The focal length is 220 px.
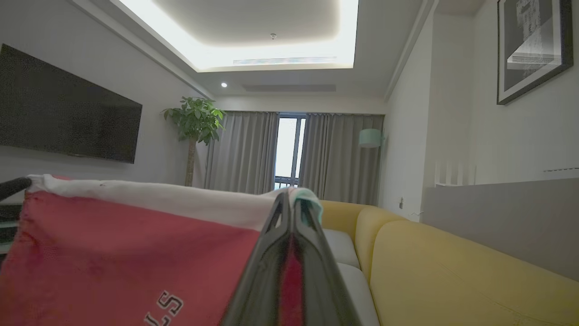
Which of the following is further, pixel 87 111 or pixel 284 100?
pixel 284 100

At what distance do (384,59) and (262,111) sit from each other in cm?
207.0

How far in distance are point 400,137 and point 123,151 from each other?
3.010 metres

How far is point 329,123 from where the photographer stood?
3689mm

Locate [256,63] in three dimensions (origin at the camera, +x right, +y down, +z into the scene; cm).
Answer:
(-45.3, -159.0, 300.8)

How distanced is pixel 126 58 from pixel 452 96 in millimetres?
3205

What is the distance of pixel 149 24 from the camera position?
7.744 feet

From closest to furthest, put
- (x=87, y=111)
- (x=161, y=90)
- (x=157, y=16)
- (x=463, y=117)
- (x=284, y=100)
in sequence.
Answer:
(x=463, y=117), (x=87, y=111), (x=157, y=16), (x=161, y=90), (x=284, y=100)

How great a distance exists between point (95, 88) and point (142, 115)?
0.643m

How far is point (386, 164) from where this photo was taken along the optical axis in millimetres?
3001

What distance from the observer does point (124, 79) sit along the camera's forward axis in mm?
2447

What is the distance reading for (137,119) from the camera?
2576mm

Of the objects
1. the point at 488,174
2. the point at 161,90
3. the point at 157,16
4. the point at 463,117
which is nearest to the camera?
the point at 488,174

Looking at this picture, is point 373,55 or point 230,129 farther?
point 230,129

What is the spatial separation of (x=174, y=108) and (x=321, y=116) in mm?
2246

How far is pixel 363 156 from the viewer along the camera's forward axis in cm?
352.2

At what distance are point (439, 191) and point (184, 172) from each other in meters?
3.410

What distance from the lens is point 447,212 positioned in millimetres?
1141

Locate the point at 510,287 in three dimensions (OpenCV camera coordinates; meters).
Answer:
(0.370, 0.179, 0.353)

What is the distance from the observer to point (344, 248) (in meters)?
1.791

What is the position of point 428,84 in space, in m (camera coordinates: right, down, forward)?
(1.004, -0.699, 1.590)

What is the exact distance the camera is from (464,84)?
1492 millimetres

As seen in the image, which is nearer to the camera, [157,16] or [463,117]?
[463,117]
